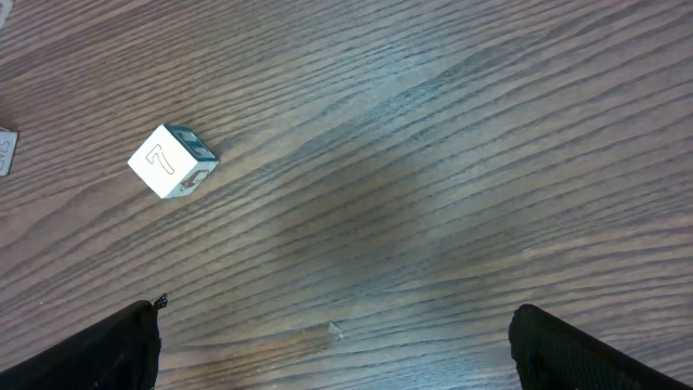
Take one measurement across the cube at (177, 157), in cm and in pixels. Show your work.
Physical size ~ 3.9 cm
Edge pixels: (149, 186), (197, 137)
Apparent size = sqrt((197 - 149)**2 + (186 - 137)**2) = 69 px
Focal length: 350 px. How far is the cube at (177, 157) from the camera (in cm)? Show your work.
Distance = focal length * physical size / apparent size = 350 * 3.9 / 69 = 19.8 cm
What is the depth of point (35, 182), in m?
0.231
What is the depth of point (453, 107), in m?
0.201
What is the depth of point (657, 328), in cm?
20.2
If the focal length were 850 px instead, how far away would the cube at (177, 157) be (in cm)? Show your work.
Distance = focal length * physical size / apparent size = 850 * 3.9 / 69 = 48.0 cm
